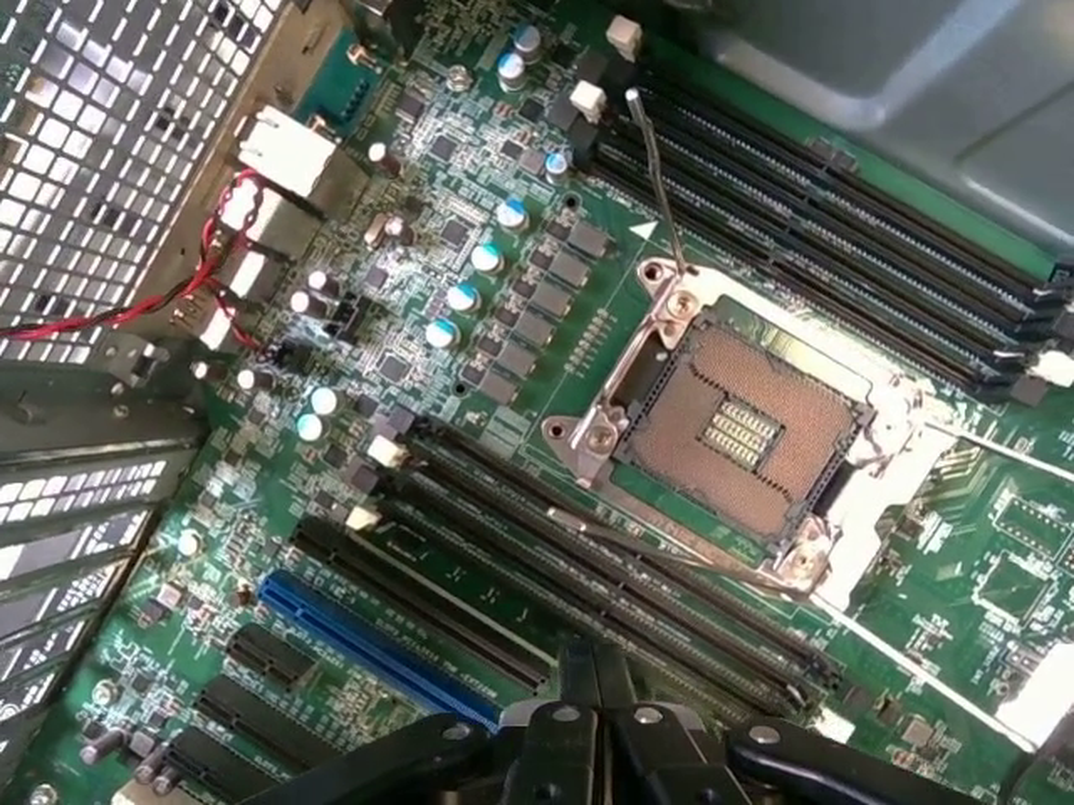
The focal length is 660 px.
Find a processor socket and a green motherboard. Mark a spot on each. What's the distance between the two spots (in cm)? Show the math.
Processor socket: pixel (735, 428), depth ≈ 19.9 cm
Green motherboard: pixel (964, 599), depth ≈ 19.5 cm
Gap in the image plane ≈ 8.5 cm
Depth gap = 19.9 − 19.5 = 0.4 cm
Distance = √(gap in the image plane² + depth gap²) = √(8.5² + 0.4²) = 8.5 cm
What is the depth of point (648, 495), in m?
0.201
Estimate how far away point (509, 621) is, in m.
0.181
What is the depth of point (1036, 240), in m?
0.188
